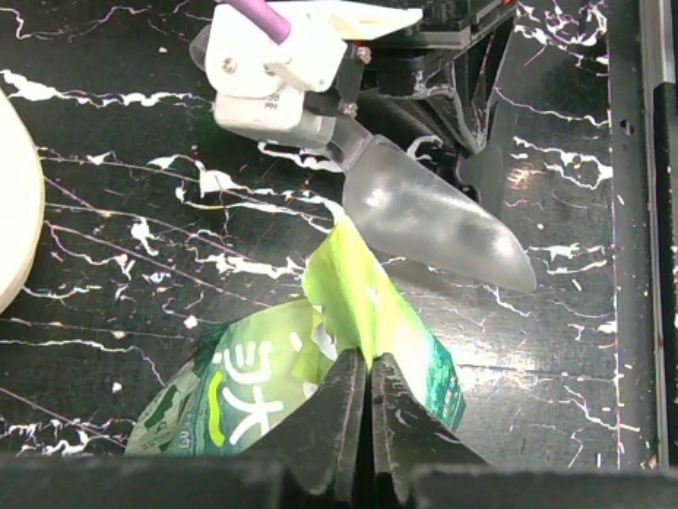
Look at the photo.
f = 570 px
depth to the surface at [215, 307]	31.0 centimeters
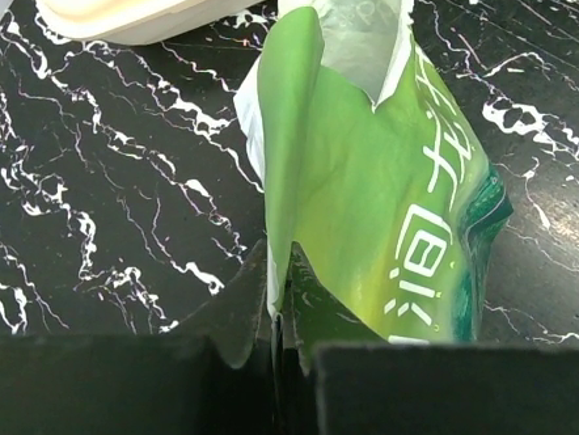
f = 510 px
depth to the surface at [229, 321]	8.8 centimeters
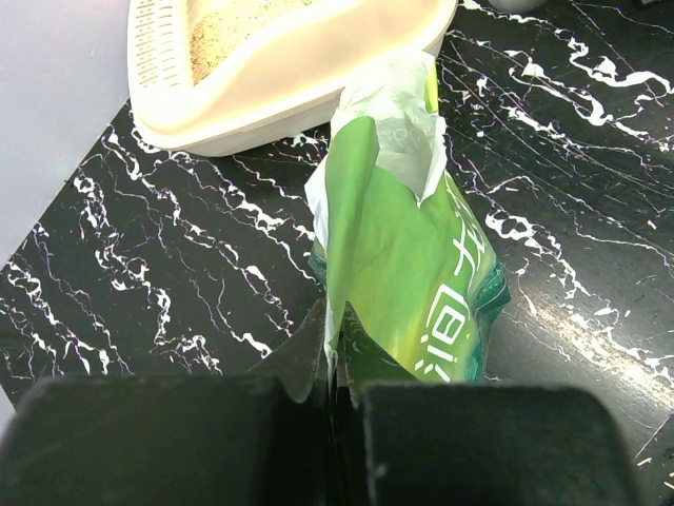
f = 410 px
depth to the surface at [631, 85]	36.6 centimeters
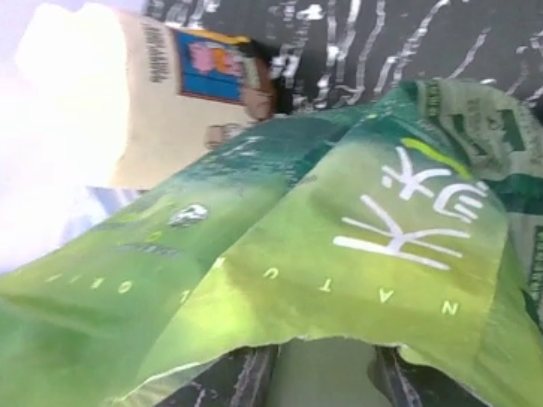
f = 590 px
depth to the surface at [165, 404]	8.8 centimeters
